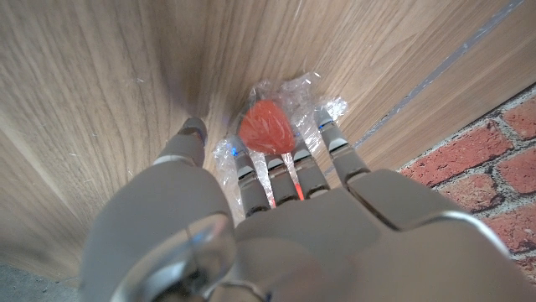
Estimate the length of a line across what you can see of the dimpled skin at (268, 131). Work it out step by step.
Real size ≈ 3.4 cm
Edge pixels: (251, 149), (285, 115)
Apparent size = sqrt((285 - 251)^2 + (149 - 115)^2) = 48 px
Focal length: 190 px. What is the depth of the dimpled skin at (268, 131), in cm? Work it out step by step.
Distance from the camera = focal length * real size / apparent size = 190 * 3.4 / 48 = 13.5 cm
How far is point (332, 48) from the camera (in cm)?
14.4
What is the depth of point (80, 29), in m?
0.09
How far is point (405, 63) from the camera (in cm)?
18.0
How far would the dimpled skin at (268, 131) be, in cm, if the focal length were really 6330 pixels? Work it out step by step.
Distance from the camera = focal length * real size / apparent size = 6330 * 3.4 / 48 = 448.4 cm
